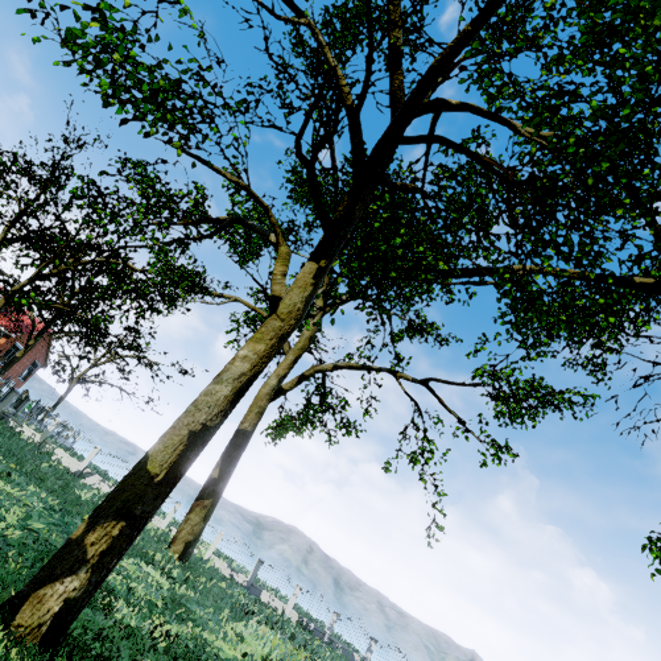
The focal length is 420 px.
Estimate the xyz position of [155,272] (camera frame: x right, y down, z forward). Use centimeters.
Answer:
(-1118, -368, 2597)

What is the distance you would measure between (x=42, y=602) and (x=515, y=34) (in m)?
16.2

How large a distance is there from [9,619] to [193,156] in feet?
28.0

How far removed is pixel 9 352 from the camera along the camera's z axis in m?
41.7

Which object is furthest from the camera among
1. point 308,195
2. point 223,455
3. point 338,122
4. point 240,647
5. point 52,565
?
point 223,455

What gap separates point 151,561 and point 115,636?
9991 mm

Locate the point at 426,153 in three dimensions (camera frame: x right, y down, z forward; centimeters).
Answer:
(295, -555, 1342)

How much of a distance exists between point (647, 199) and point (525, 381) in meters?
19.4

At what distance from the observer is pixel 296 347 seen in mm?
24281

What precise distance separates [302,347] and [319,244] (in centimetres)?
1524

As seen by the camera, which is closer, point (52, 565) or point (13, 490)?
point (52, 565)

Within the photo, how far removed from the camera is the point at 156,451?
6.39 metres

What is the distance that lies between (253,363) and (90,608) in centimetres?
509

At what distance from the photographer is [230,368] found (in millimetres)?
7451

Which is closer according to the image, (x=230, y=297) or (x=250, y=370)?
(x=250, y=370)

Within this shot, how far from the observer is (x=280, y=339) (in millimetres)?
8102

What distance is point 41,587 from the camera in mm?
5110

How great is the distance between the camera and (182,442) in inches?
257

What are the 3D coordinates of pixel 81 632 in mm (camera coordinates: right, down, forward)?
(-3660, 4403, 5962)

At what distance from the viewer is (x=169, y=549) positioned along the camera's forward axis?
17.7m

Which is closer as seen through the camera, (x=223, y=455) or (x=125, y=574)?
(x=125, y=574)

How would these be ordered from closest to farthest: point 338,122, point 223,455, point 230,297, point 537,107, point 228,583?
point 338,122
point 537,107
point 223,455
point 228,583
point 230,297

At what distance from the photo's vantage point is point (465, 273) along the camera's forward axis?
15458mm
